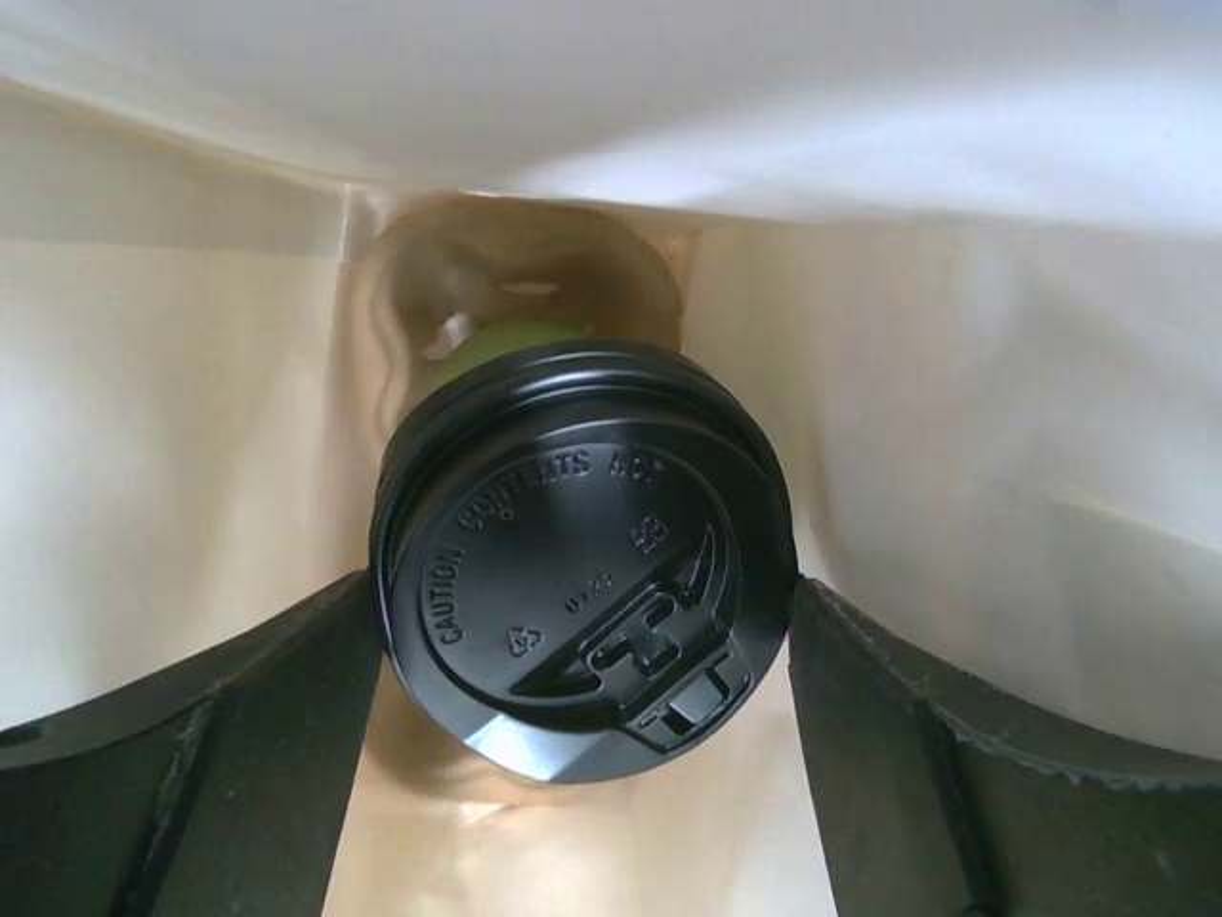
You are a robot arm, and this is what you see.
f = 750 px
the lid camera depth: 13.8 centimetres.
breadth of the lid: 7.8 centimetres.
